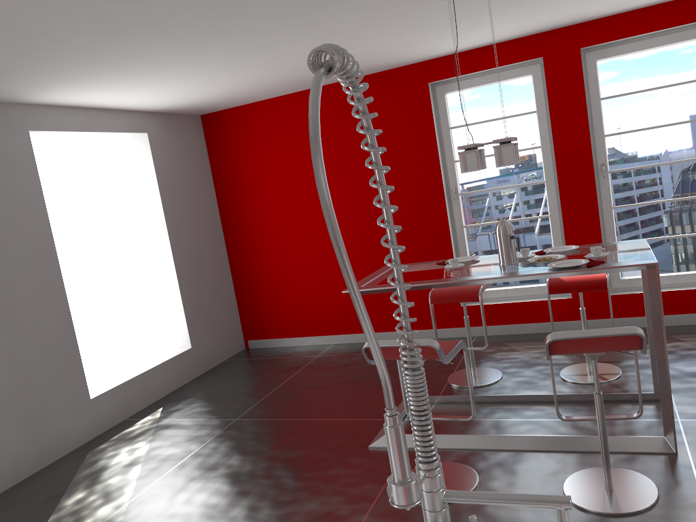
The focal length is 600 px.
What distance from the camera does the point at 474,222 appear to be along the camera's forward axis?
569 cm

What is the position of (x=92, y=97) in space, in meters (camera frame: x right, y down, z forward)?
(-1.97, -1.26, 4.65)

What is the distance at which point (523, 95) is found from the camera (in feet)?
17.5

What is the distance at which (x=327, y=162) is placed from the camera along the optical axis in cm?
601

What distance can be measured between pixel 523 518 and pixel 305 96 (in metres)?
4.43

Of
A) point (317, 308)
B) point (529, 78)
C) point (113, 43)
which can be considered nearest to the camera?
point (113, 43)

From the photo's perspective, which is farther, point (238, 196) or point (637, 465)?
point (238, 196)

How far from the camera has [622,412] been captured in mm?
3634

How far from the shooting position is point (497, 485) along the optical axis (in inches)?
121

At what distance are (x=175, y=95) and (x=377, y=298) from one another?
2.68 m

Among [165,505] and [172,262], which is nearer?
[165,505]

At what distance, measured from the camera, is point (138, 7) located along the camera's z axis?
9.32 feet

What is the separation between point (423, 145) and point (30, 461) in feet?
13.4

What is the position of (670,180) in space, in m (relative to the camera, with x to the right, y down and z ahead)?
(2.68, -0.67, 5.02)

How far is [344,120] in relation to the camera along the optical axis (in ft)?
19.2

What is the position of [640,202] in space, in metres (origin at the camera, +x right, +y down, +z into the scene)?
(2.49, -0.49, 5.13)

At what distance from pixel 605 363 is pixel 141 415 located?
3745mm

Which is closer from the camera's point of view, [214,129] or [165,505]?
[165,505]

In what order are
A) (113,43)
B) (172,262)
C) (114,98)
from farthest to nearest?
(172,262), (114,98), (113,43)

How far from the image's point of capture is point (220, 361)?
633 centimetres

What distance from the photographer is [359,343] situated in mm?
6183

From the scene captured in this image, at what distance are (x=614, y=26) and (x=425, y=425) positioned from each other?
4.93 m

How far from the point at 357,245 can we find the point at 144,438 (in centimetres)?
267
